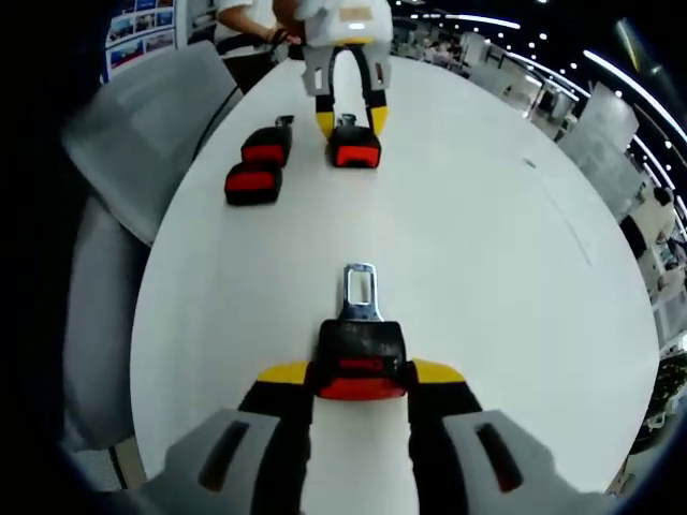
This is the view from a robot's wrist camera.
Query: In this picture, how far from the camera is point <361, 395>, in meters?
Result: About 0.109 meters
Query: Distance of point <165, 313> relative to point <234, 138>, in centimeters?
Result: About 26.1 centimeters
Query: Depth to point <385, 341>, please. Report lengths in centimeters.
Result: About 12.3 centimeters
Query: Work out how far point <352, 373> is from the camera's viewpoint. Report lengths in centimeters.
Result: About 11.0 centimeters
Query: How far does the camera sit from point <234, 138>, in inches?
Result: About 10.5 inches
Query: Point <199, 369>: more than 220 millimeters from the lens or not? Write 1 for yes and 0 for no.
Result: 0
